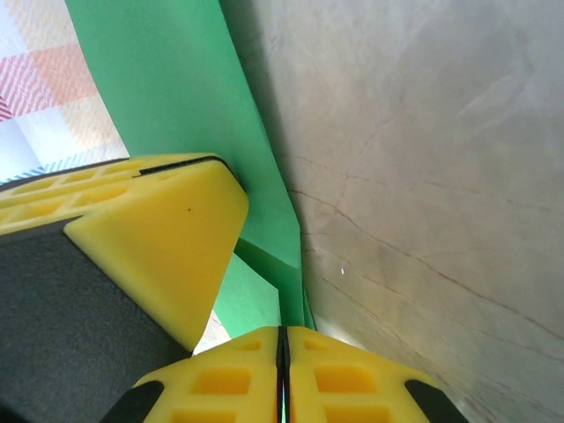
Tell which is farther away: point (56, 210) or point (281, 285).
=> Point (281, 285).
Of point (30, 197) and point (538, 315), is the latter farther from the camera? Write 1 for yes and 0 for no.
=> 0
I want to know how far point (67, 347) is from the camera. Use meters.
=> 0.06 m.
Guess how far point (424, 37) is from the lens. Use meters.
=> 0.04 m.
